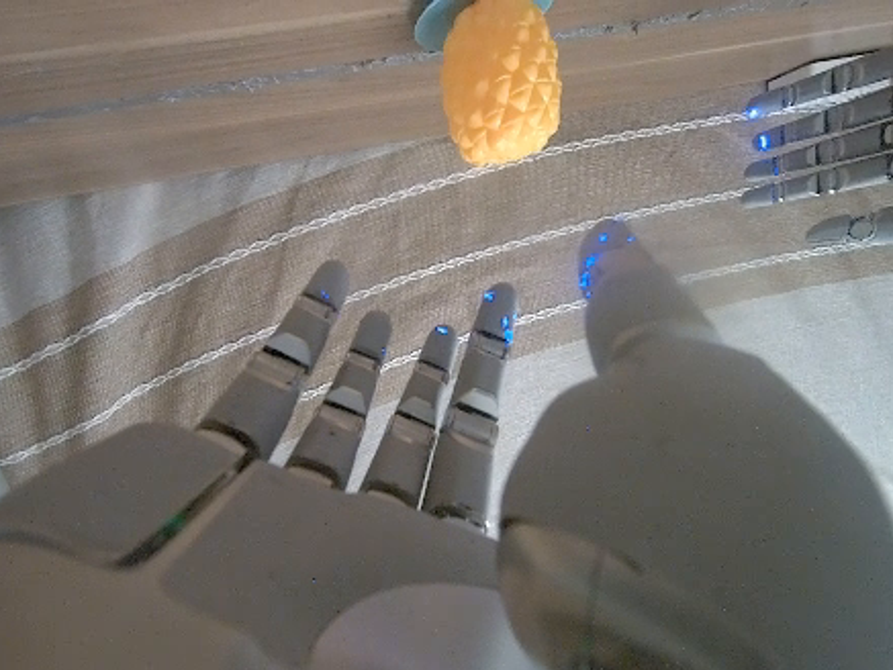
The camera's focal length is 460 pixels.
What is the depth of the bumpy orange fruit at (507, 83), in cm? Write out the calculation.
Real span ≈ 8.1 cm
Edge pixels: (440, 83), (560, 83)
Apparent span = 560 − 440 = 120 px
Distance = focal length × real span / apparent span = 460 × 8.1 / 120 = 31.1 cm
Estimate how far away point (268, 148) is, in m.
0.537
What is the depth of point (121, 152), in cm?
45.7
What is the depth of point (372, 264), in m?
0.654
